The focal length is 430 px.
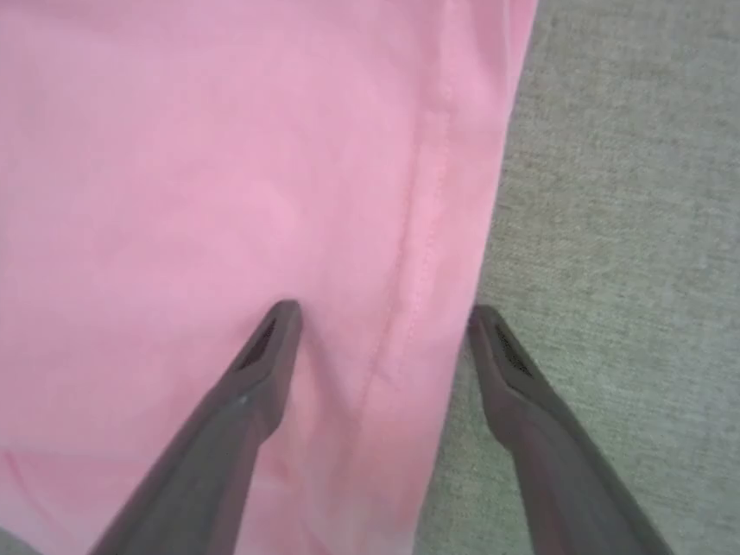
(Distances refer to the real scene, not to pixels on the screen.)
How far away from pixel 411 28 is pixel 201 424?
0.094 meters

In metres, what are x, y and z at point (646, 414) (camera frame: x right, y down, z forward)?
(0.064, 0.032, 0.097)

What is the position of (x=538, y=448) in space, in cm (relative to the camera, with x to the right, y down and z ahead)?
(2.8, 2.8, 7.1)

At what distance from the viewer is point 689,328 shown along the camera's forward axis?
95 mm

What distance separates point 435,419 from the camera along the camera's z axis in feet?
0.335

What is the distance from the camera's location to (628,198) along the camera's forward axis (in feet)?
0.313

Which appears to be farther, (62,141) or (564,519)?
(62,141)

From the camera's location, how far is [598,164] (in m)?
0.096

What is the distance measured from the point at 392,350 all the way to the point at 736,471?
0.274 feet

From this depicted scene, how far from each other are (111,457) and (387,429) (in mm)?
73

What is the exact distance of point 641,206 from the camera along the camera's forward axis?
95 millimetres

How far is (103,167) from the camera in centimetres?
10.8

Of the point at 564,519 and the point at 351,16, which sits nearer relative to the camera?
the point at 564,519

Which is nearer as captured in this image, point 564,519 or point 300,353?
point 564,519

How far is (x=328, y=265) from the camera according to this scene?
10.2 cm

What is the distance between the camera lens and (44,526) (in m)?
0.115

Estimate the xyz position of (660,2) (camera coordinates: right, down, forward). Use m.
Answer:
(0.066, -0.062, 0.093)

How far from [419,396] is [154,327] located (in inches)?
2.70

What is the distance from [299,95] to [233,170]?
24 millimetres

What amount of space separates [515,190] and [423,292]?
1.25 inches

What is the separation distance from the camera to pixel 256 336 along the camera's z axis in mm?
93
